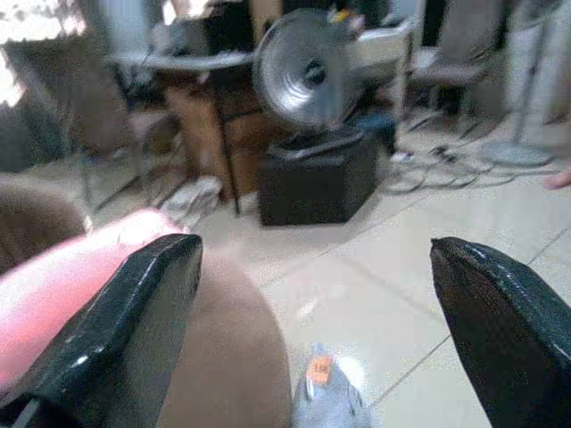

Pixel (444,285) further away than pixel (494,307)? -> Yes
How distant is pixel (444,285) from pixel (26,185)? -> About 93.8 cm
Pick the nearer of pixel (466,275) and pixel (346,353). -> Pixel (466,275)
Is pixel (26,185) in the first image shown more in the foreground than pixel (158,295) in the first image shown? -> No
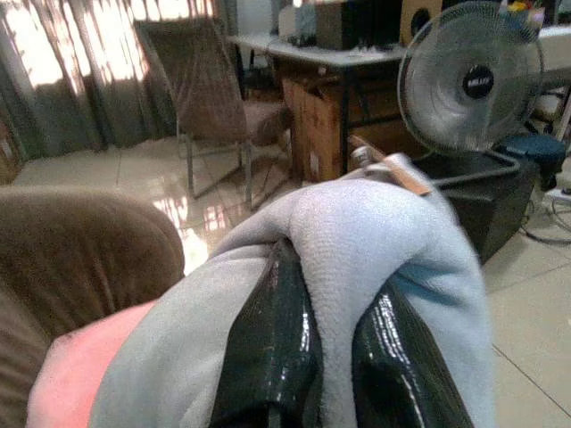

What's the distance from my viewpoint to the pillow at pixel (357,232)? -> About 7.1 cm
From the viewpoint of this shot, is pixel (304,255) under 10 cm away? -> Yes
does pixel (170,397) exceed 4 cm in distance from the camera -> Yes
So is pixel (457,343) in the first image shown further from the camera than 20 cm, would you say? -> No
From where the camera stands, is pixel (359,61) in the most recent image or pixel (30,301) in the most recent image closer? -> Pixel (30,301) in the most recent image
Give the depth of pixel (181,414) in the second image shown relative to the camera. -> About 8.4 cm
